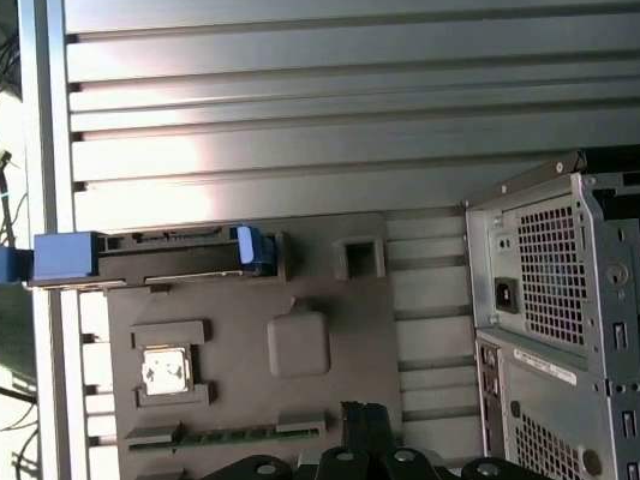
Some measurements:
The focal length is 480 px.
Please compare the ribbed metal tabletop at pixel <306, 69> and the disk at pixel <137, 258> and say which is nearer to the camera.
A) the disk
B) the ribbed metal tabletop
A)

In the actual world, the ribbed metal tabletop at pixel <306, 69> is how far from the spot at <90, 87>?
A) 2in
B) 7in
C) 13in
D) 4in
B)

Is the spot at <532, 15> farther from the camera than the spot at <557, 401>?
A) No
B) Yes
B)

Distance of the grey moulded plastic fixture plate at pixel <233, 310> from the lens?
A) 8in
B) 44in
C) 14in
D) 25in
C)

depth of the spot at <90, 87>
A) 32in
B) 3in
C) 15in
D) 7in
C)

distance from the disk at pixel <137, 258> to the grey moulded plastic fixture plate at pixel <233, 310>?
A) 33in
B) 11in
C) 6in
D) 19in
C)

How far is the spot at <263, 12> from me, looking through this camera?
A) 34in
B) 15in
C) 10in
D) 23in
B)

